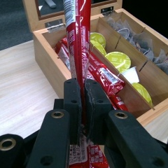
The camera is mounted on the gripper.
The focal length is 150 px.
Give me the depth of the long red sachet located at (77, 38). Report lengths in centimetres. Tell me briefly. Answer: From the lens, the long red sachet located at (77, 38) is about 10.3cm away.
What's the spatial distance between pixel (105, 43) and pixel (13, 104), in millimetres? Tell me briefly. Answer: Pixel (13, 104) lies at a distance from pixel (105, 43) of about 227mm.
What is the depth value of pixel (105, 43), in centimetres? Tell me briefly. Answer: Pixel (105, 43) appears at a camera distance of 33.9cm.
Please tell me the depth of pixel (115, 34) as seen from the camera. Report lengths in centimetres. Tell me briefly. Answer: Relative to the camera, pixel (115, 34) sits at a depth of 31.5cm.
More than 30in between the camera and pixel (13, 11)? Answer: yes
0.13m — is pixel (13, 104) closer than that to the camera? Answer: no
